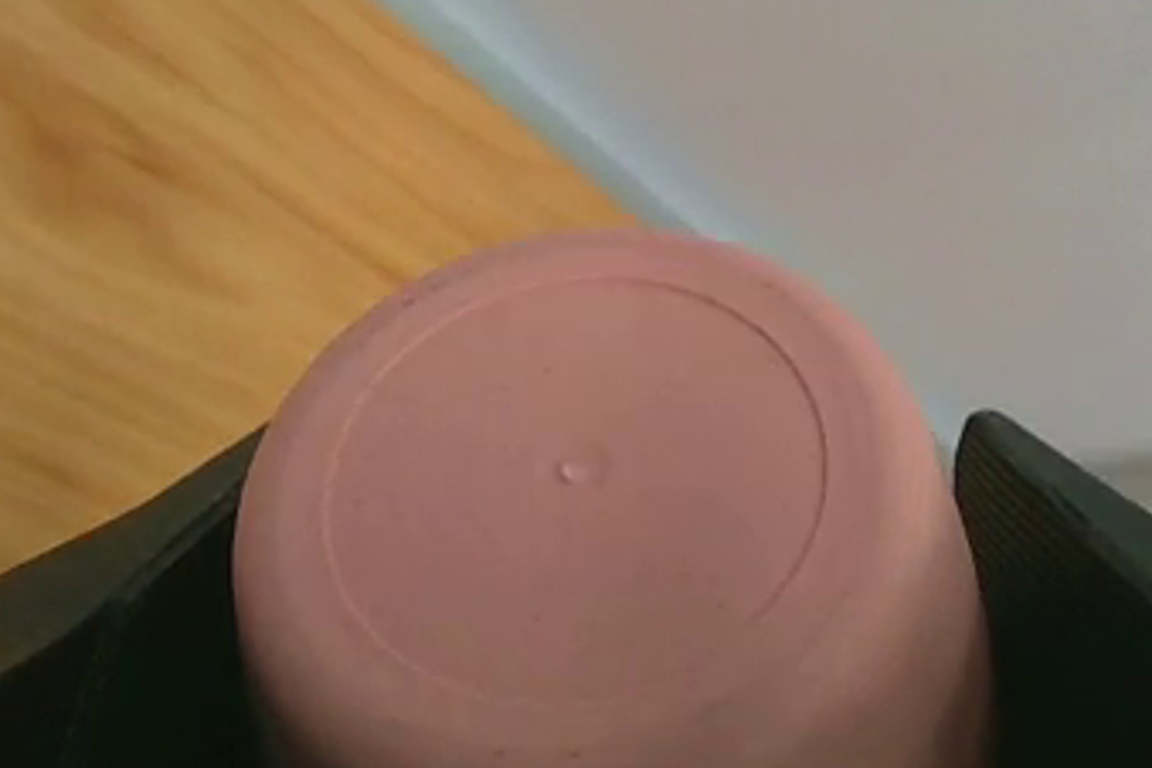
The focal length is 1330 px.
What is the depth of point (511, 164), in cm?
66.9
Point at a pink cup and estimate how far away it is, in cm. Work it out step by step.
Position in the image: (609, 609)
Opposite edges: (249, 657), (987, 657)
Size in the image = 987 - 249 = 738 px
Physical size ~ 5.9 cm
Depth = focal length * physical size / size in the image = 1330 * 5.9 / 738 = 10.6 cm
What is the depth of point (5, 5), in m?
0.48
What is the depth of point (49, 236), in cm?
47.7
